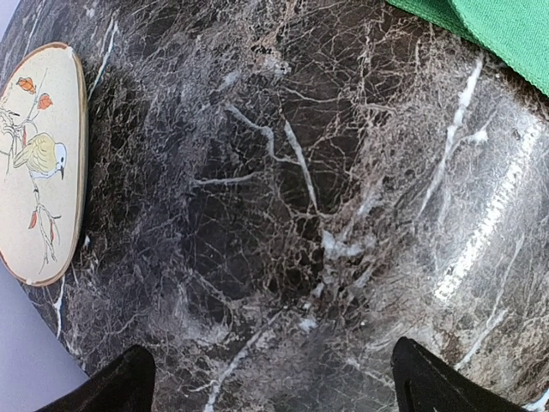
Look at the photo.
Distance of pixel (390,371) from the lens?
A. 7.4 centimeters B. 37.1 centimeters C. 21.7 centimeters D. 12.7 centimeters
D
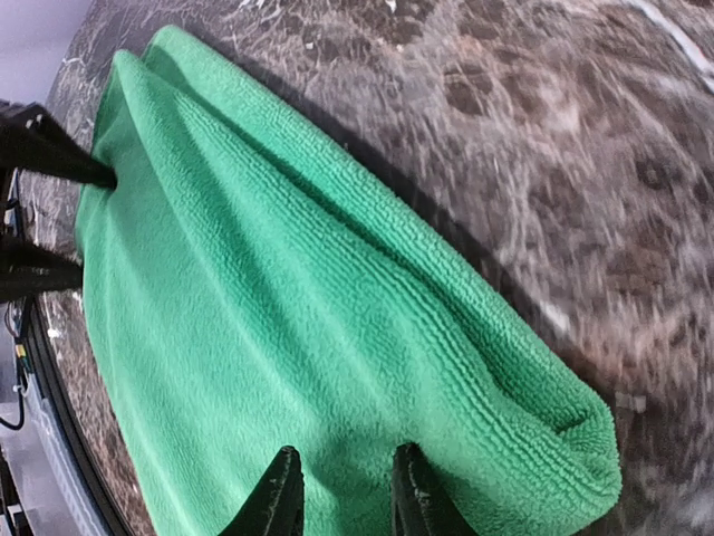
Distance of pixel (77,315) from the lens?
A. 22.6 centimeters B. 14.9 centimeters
A
